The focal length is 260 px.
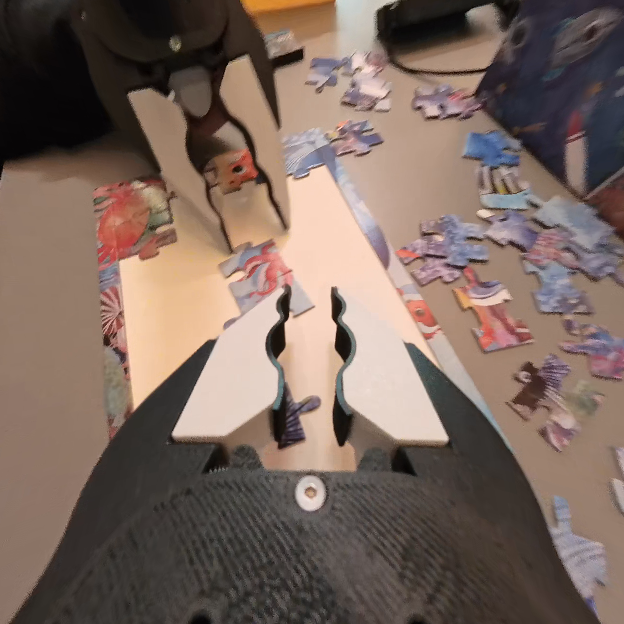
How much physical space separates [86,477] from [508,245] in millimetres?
317

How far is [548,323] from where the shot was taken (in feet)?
0.569

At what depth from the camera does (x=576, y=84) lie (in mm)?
194

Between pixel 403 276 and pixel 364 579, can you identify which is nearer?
pixel 364 579

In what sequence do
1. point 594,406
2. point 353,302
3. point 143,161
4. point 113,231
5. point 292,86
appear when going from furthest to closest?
point 292,86
point 143,161
point 113,231
point 594,406
point 353,302

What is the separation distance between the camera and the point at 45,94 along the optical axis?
0.222m

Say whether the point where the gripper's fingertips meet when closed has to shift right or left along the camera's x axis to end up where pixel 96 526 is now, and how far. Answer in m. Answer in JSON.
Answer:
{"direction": "left", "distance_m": 0.040}

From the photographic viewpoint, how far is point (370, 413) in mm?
69

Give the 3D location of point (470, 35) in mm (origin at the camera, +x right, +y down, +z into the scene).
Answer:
(188, -327, 309)

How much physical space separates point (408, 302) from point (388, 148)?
15.7cm

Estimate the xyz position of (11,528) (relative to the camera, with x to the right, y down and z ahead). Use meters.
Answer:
(-0.162, 0.117, 0.141)

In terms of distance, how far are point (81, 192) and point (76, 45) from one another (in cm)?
10.6

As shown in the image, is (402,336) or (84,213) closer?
(402,336)

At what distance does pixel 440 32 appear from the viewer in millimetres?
314

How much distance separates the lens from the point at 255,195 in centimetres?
22.5

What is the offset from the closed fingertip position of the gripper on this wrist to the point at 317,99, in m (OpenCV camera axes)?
(0.006, -0.207, 0.121)

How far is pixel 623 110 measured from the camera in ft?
0.583

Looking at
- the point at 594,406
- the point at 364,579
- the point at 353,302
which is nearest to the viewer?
the point at 364,579

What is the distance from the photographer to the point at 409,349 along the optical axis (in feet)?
0.297

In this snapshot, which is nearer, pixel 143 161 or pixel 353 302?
pixel 353 302

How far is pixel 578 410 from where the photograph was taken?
0.501 feet

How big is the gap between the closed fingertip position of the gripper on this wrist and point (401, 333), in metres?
0.070

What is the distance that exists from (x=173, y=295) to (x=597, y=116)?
0.334 meters

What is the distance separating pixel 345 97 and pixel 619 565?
38.9 centimetres

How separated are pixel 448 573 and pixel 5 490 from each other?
0.757 feet

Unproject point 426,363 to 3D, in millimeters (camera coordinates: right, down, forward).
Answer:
(37, 17, 84)

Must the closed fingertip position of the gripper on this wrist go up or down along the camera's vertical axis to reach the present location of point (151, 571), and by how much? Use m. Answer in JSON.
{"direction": "down", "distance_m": 0.055}
